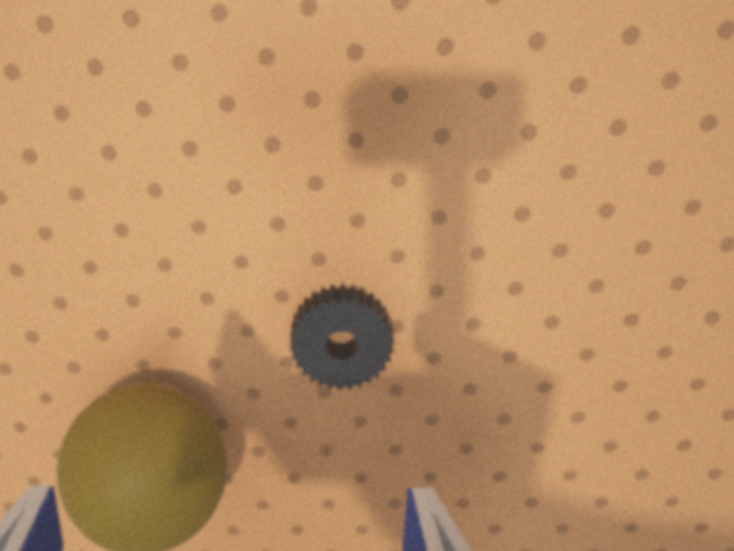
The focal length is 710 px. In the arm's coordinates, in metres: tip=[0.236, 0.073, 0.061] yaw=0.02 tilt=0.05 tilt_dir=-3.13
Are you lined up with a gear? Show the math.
Gear: at (345, 355)
Going straight down, the gripper lands at: (276, 236)
Error right in the image ~ 0.028 m
Error up in the image ~ -0.045 m
Image right, in the arm's axes = (cos(yaw), sin(yaw)) = (cos(0.02), sin(0.02)) = (1.000, 0.020)
Image up, in the arm's axes = (-sin(yaw), cos(yaw)) = (-0.020, 1.000)
Move = error right * image right + error up * image up = 0.028 * (1.000, 0.020) + (-0.045) * (-0.020, 1.000) = (0.029, -0.044) m
Target = tip + move = (0.236, 0.073) + (0.029, -0.044) = (0.265, 0.029) m
Distance to move = sqrt(0.029**2 + (-0.044)**2) = 0.053 m
Lined up (within 0.02 m)? 0.053 >= 0.02, so no
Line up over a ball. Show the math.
Ball: at (141, 470)
Going straight down, the gripper lands at: (276, 236)
Error right in the image ~ -0.044 m
Error up in the image ~ -0.066 m
Image right, in the arm's axes = (cos(yaw), sin(yaw)) = (cos(0.02), sin(0.02)) = (1.000, 0.020)
Image up, in the arm's axes = (-sin(yaw), cos(yaw)) = (-0.020, 1.000)
Move = error right * image right + error up * image up = -0.044 * (1.000, 0.020) + (-0.066) * (-0.020, 1.000) = (-0.043, -0.067) m
Target = tip + move = (0.236, 0.073) + (-0.043, -0.067) = (0.193, 0.006) m
Distance to move = sqrt((-0.043)**2 + (-0.067)**2) = 0.080 m
Already lined up (within 0.02 m)? 0.080 >= 0.02, so no
